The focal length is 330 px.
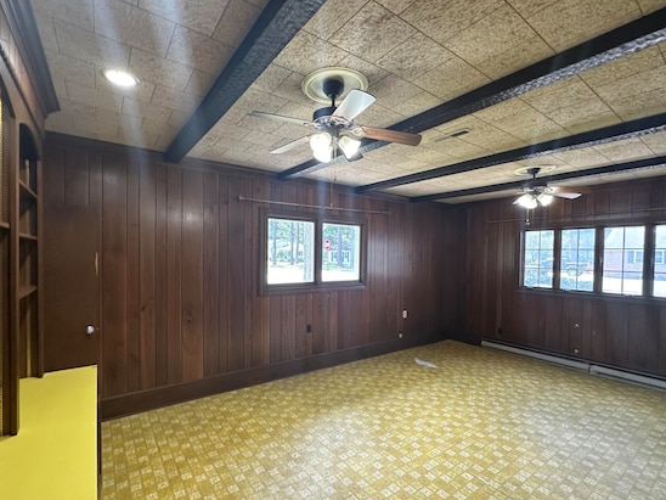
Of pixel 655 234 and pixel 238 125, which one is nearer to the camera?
pixel 238 125

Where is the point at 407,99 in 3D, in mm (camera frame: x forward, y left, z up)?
(2218, -479, 975)

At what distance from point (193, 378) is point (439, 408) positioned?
2.69 meters

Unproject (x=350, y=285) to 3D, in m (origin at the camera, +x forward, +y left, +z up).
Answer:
(5.07, -0.26, -0.55)

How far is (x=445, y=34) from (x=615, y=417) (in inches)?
158

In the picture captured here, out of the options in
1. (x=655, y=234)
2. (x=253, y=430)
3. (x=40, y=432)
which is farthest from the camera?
(x=655, y=234)

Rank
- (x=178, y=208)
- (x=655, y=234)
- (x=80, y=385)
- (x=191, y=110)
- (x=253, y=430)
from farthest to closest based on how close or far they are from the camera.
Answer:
(x=655, y=234), (x=178, y=208), (x=253, y=430), (x=191, y=110), (x=80, y=385)

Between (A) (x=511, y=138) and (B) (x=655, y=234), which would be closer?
(A) (x=511, y=138)

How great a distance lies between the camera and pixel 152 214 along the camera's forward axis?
3.37 meters

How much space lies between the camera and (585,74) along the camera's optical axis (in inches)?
77.6

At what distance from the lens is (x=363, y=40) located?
163cm

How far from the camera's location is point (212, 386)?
3.69m

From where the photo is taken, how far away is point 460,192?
5.42m

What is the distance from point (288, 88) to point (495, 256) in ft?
17.2

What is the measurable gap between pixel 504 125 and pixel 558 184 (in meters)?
2.58

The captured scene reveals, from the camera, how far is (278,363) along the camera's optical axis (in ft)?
14.0

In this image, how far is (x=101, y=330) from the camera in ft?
10.1

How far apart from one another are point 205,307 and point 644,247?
566 centimetres

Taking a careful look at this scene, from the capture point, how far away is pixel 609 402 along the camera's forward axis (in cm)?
382

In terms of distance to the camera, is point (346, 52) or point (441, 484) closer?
point (346, 52)

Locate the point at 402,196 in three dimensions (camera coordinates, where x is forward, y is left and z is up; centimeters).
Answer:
(579, -118, 90)

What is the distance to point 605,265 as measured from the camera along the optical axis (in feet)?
16.1

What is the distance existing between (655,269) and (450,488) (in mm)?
4263
